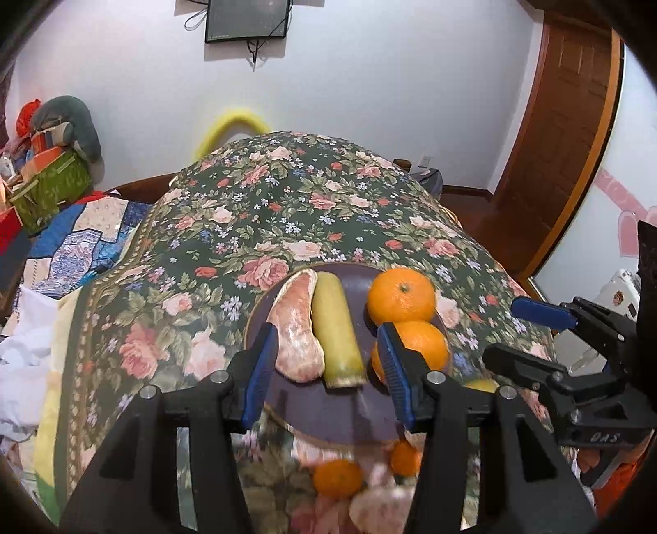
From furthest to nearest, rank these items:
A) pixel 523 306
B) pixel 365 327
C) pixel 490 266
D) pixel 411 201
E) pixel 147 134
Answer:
pixel 147 134 → pixel 411 201 → pixel 490 266 → pixel 365 327 → pixel 523 306

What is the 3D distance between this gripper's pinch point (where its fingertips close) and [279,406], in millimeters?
93

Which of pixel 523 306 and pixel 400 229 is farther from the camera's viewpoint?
pixel 400 229

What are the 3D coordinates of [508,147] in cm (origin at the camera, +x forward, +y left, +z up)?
(159.2, -154.1, 100.6)

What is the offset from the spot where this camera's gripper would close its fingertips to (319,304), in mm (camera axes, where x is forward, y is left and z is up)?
(92, 8, 0)

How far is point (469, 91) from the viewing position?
1.252m

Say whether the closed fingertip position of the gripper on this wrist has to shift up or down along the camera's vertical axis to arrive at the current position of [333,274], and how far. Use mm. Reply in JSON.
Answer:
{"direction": "up", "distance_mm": 25}

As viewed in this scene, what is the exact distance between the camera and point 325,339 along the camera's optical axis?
0.201 metres

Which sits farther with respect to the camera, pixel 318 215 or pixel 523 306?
pixel 318 215

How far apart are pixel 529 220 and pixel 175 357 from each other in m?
2.262

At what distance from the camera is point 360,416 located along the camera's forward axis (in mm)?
181

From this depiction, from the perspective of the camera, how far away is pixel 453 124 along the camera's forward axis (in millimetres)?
1437

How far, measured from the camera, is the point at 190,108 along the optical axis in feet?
3.229

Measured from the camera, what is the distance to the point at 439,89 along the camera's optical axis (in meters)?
1.230

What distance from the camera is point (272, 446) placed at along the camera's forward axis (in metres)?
0.155

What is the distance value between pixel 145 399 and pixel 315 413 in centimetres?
15.1

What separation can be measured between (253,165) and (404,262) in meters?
0.373

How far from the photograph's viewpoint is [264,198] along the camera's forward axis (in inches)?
16.15

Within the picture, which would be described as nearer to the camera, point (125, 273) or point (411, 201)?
point (125, 273)

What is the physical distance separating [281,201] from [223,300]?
0.240 m

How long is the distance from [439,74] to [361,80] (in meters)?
0.546

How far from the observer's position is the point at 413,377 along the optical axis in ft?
0.252

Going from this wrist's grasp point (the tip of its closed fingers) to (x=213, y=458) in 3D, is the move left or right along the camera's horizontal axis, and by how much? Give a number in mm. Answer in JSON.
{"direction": "left", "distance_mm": 28}

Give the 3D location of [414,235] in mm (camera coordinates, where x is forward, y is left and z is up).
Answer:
(391, -138, 48)

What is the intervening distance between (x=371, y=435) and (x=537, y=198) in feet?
7.028

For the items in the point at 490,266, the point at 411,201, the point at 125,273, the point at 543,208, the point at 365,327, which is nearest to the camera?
the point at 365,327

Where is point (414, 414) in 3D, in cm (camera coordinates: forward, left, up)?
(6.3, -2.5, -4.5)
